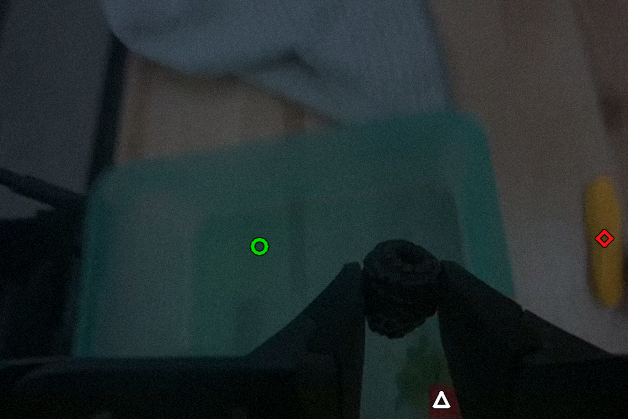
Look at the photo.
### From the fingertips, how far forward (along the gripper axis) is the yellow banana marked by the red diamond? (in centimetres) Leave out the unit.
7.7

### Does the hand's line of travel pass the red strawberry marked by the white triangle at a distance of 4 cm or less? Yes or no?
no

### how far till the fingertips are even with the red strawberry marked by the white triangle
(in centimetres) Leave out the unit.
3.2

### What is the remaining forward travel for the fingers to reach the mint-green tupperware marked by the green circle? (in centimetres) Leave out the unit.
11.3

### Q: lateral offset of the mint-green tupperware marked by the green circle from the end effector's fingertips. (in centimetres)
7.4 left

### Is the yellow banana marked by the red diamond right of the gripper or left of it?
right

